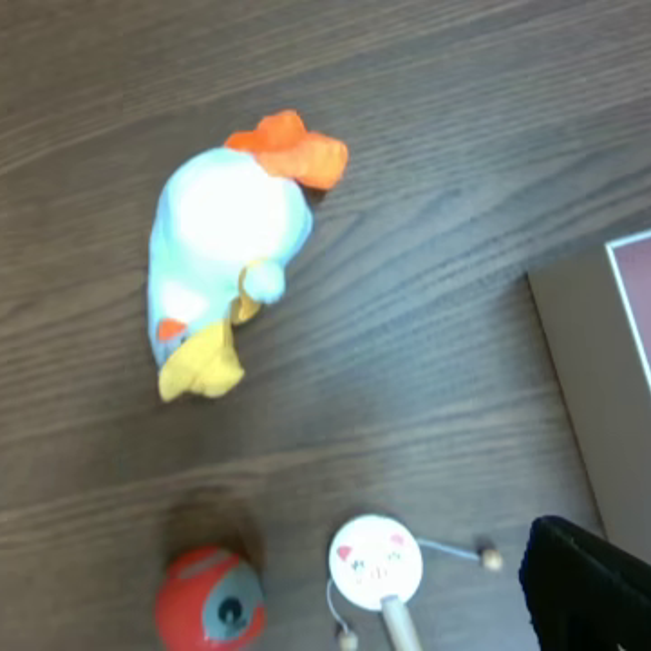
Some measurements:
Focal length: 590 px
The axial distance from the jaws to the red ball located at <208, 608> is 126 millimetres.
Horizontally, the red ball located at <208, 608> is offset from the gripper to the left.
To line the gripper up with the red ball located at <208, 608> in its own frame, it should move 15 millimetres to the left and 177 millimetres down.
